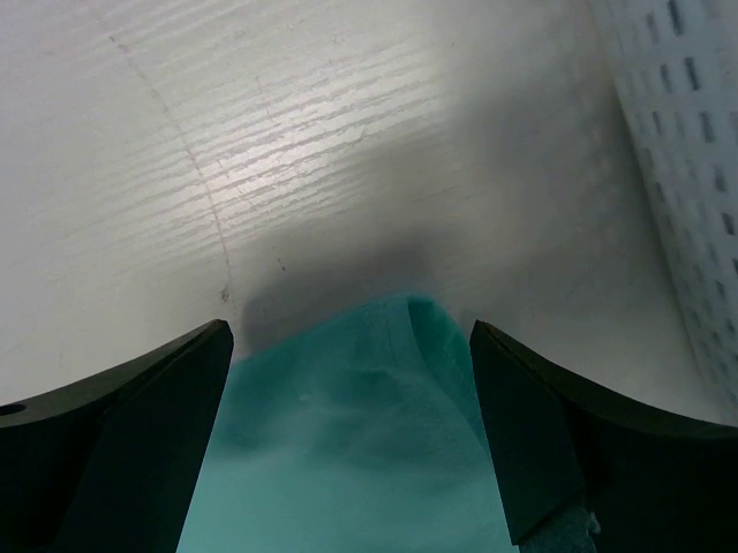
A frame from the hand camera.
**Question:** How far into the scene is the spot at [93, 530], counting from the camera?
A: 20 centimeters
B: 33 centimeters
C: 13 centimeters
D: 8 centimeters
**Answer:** D: 8 centimeters

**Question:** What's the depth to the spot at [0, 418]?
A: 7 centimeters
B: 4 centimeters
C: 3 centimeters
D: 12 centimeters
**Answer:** A: 7 centimeters

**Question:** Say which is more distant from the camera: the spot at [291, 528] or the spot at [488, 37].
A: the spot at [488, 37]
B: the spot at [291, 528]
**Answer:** B: the spot at [291, 528]

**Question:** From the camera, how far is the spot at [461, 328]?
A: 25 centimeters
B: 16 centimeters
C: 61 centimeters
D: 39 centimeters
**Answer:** B: 16 centimeters

